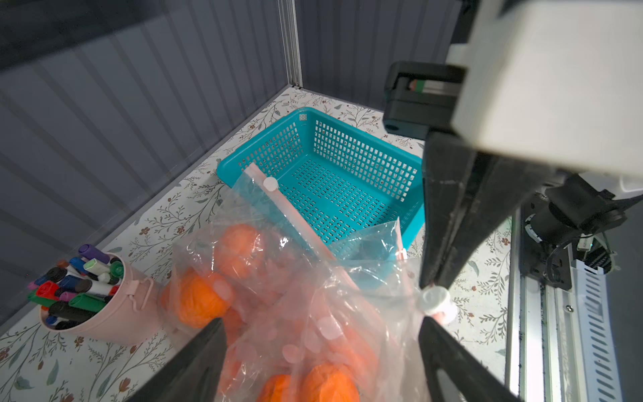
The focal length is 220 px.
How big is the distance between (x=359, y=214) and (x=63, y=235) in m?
0.566

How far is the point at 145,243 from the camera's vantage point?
0.450 m

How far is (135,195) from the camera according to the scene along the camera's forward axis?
508mm

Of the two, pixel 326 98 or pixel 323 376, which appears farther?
pixel 326 98

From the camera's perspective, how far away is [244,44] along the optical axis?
62.3 centimetres

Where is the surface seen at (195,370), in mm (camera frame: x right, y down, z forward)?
(-41, 51, 73)

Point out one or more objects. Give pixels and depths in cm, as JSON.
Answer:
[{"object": "slider", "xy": [435, 300], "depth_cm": 12.4}]

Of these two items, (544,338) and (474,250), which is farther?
(544,338)

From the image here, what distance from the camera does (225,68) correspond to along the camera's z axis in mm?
594

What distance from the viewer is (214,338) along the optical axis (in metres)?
0.085

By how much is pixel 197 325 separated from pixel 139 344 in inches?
5.58

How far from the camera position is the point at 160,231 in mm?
465

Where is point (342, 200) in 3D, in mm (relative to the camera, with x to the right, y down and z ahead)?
(46, 0, 495)

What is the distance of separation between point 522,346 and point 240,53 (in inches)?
32.82

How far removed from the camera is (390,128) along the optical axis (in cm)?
12.0

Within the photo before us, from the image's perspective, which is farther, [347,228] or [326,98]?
[326,98]

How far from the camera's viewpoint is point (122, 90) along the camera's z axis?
422 millimetres

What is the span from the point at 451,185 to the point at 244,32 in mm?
709
